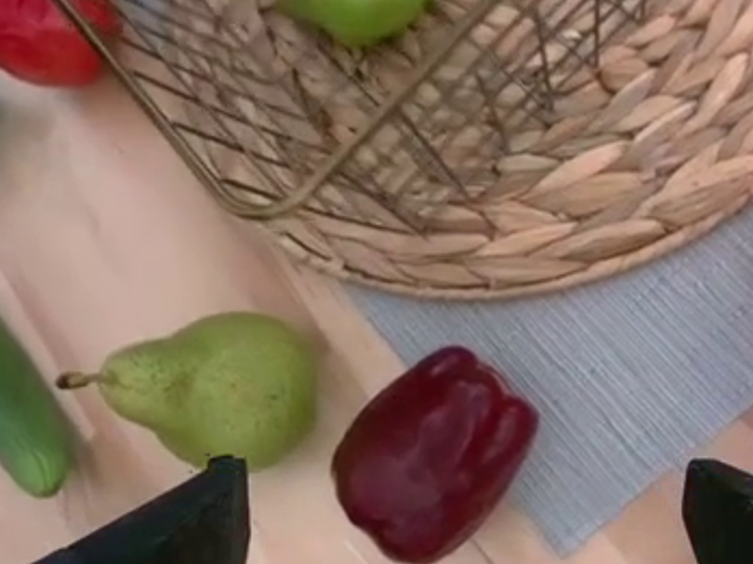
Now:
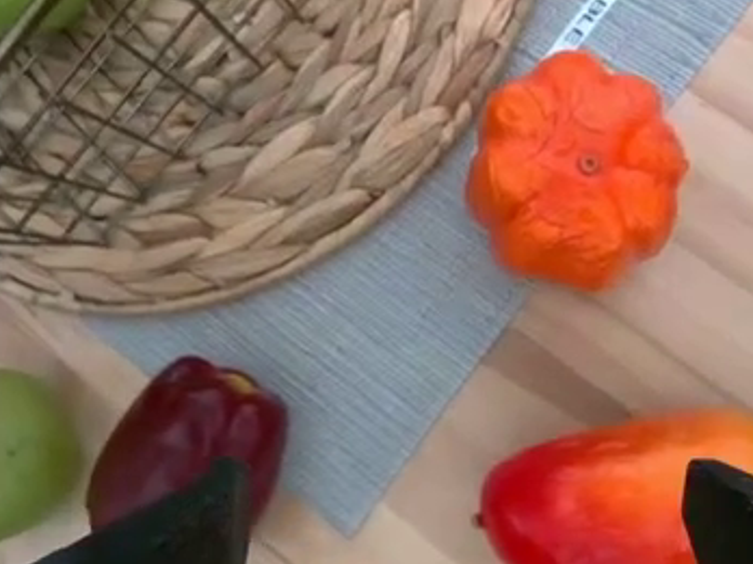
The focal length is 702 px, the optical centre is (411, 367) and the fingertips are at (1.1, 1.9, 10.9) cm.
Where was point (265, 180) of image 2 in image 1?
[559, 193]
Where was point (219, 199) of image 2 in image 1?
[508, 203]
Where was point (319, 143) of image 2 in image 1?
[623, 168]
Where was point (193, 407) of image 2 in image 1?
[461, 397]
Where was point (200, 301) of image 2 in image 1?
[465, 295]
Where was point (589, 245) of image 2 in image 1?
out of view
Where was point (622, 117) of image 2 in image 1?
out of view
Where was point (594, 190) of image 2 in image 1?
out of view
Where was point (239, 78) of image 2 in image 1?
[553, 91]
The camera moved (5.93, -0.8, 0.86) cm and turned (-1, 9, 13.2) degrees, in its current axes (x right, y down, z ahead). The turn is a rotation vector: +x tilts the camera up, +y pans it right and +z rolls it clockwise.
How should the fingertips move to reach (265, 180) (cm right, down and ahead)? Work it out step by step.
In image 1: (559, 193)
Lens distortion: small
Without the rotation = (559, 193) rotated by (1, -9, -13.2) degrees = (404, 167)
Shift in x = 404 - 265 = 139 px
Pixels from centre = 404 - 411 = -7 px
Depth = (focal length * move right - pixels from centre * move ahead) / shift = (702 * 5.93 - (-7) * 0.86) / 139 = (4162.86 - (-6.02)) / 139 = 4168.88 / 139 = 30.0 cm
Right of the camera = (x - centre x) * depth / focal length = (265 - 411) * 30.0 / 702 = -6.2 cm
Down from the camera = (y - centre y) * depth / focal length = (180 - 367) * 30.0 / 702 = -8.0 cm
Offset = (right, down, depth) - fingertips = (-6.2, -8.0, 30.0) - (1.1, 1.9, 10.9) = (-7.3, -9.9, 19.1) cm
If I closed now, would that point be between the fingertips? no
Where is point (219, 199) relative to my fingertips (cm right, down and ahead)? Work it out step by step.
In image 1: (508, 203)
Lens distortion: small
Without the rotation = (508, 203) rotated by (1, -9, -13.2) degrees = (357, 186)
Shift in x = 357 - 219 = 138 px
Pixels from centre = 357 - 411 = -54 px
Depth = (focal length * move right - pixels from centre * move ahead) / shift = (702 * 5.93 - (-54) * 0.86) / 138 = (4162.86 - (-46.44)) / 138 = 4209.3 / 138 = 30.5 cm
Right of the camera = (x - centre x) * depth / focal length = (219 - 411) * 30.5 / 702 = -8.3 cm
Down from the camera = (y - centre y) * depth / focal length = (199 - 367) * 30.5 / 702 = -7.3 cm
Offset = (right, down, depth) - fingertips = (-8.3, -7.3, 30.5) - (1.1, 1.9, 10.9) = (-9.4, -9.2, 19.6) cm
If I closed now, would that point be between the fingertips? no
